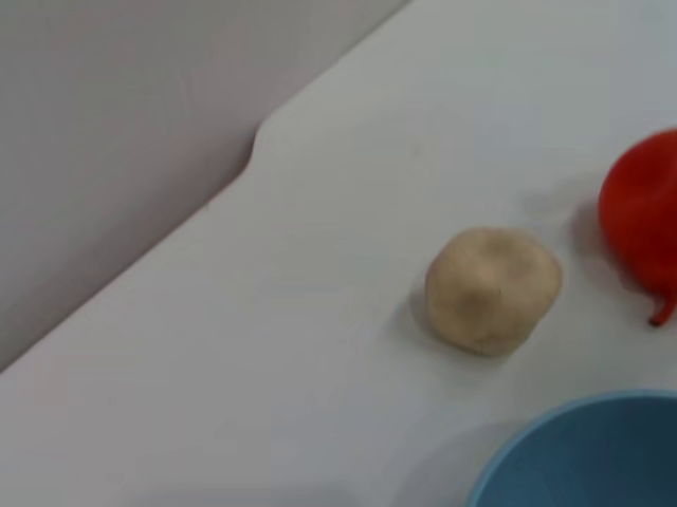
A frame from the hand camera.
Given point (673, 359) and point (463, 149), return the one closer to the camera. Reply in plain English.
=> Of point (673, 359) and point (463, 149), the lower depth value goes to point (673, 359).
What's the 3D distance point (197, 268) to point (463, 149)? Reply in plain English.
=> Point (197, 268) and point (463, 149) sit about 18.3 cm from each other.
What distance is there between point (673, 359) and point (32, 111)? Reply in plain English.
=> Measured in 3D, the distance from point (673, 359) to point (32, 111) is 31.3 cm.
Report the depth value at point (179, 424). Reply in plain English.
=> The distance between the lens and point (179, 424) is 29.1 cm.
